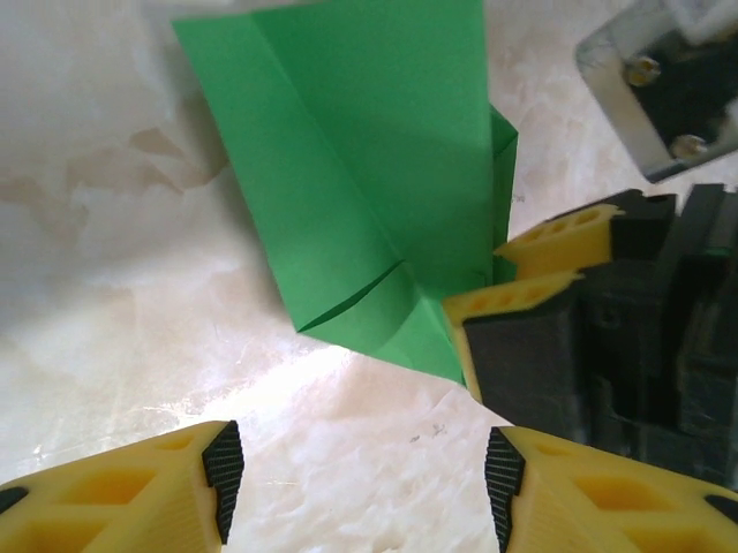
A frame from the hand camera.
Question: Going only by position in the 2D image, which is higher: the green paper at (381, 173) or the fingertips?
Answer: the green paper at (381, 173)

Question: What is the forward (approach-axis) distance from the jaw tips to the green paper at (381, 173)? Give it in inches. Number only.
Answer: 3.6

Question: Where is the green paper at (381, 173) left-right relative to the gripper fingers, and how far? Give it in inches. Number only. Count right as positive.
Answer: 0.2

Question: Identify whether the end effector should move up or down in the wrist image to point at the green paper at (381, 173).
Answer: up

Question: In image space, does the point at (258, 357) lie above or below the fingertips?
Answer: above

